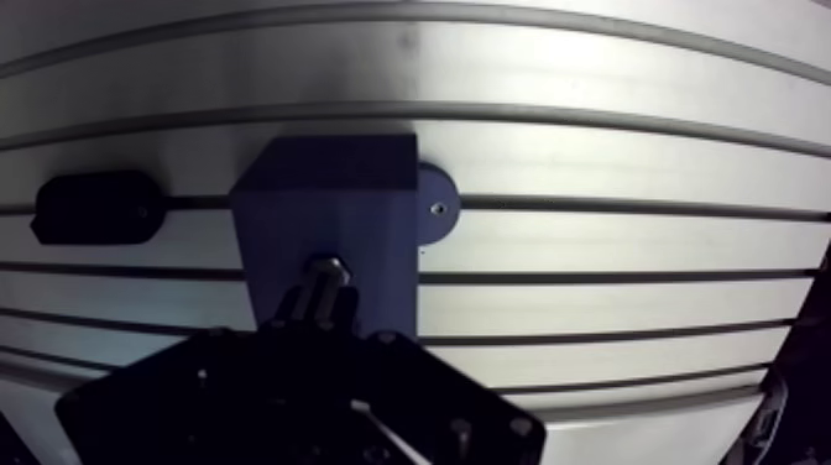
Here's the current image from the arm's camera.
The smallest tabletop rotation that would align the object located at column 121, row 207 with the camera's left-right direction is 2°.
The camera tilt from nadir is 29°.
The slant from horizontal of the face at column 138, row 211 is 9°.
